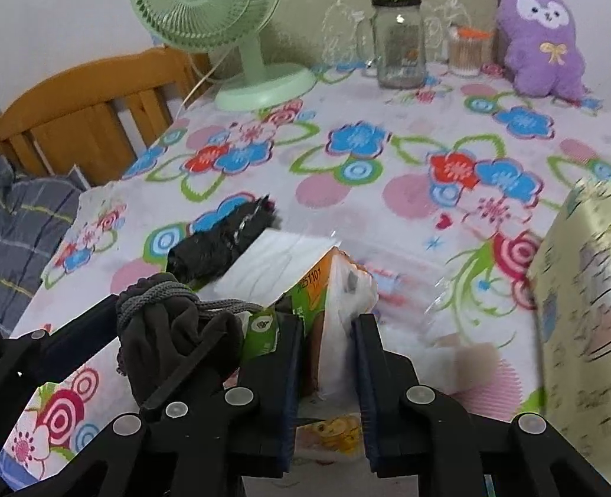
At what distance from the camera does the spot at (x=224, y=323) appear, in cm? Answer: 13.7 cm
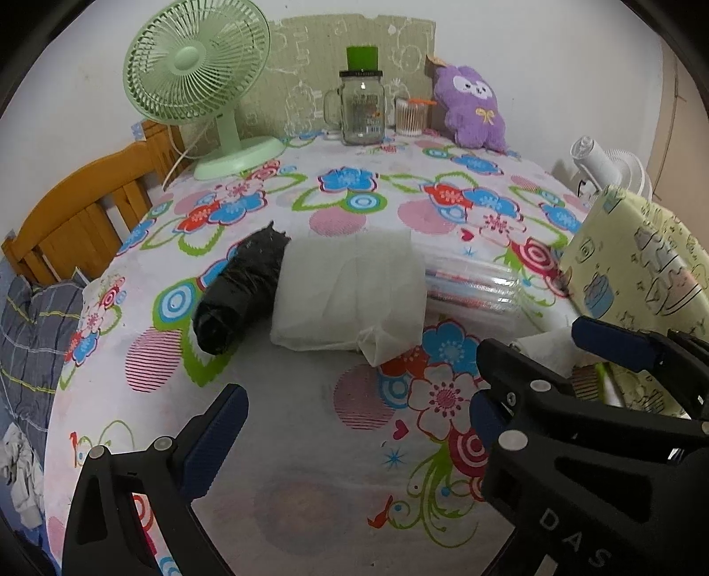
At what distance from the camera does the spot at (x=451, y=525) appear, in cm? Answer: 9.2 cm
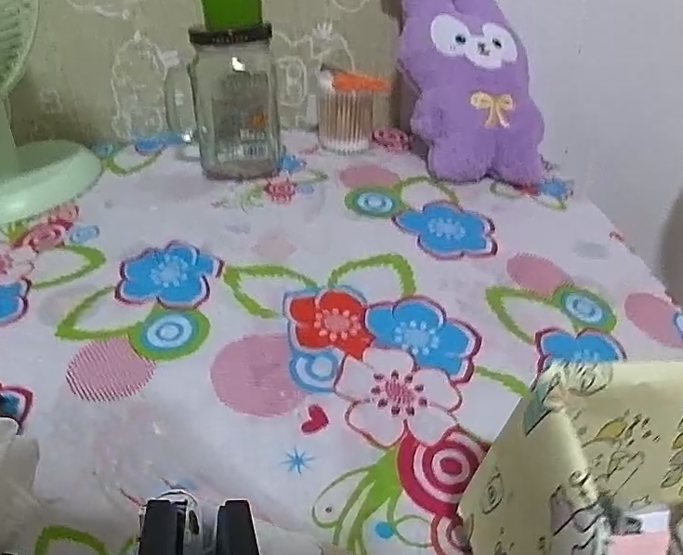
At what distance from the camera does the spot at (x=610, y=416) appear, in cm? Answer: 18.6 cm
